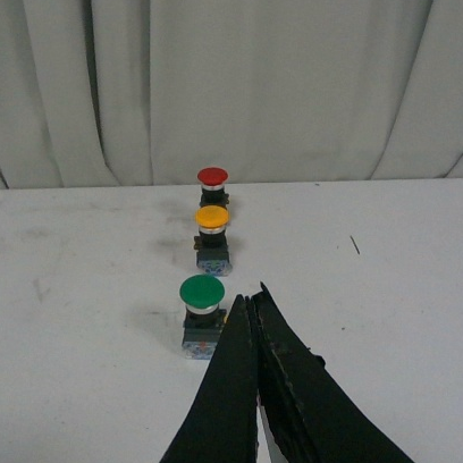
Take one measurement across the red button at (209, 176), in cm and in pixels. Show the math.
True span ≈ 3.6 cm
Endpoints: (198, 176), (227, 176)
Span in pixels = 227 - 198 = 29 px
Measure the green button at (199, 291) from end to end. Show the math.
True span ≈ 3.7 cm
Endpoints: (179, 291), (224, 291)
Span in pixels = 224 - 179 = 45 px
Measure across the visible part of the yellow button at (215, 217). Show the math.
True span ≈ 3.5 cm
Endpoints: (195, 217), (228, 217)
Span in pixels = 228 - 195 = 33 px
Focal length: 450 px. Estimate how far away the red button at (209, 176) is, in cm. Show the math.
Depth = focal length · true span / span in pixels = 450 · 3.6 / 29 = 55.9 cm
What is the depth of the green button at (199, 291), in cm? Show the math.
Depth = focal length · true span / span in pixels = 450 · 3.7 / 45 = 37.0 cm
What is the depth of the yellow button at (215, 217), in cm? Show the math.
Depth = focal length · true span / span in pixels = 450 · 3.5 / 33 = 47.7 cm
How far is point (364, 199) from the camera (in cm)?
64.1
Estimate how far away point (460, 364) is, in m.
0.399
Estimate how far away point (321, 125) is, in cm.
62.4
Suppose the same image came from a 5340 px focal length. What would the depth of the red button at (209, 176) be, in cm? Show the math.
Depth = focal length · true span / span in pixels = 5340 · 3.6 / 29 = 662.9 cm
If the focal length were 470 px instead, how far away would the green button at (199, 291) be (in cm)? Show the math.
Depth = focal length · true span / span in pixels = 470 · 3.7 / 45 = 38.6 cm
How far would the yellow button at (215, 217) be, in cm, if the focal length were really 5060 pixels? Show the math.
Depth = focal length · true span / span in pixels = 5060 · 3.5 / 33 = 536.7 cm
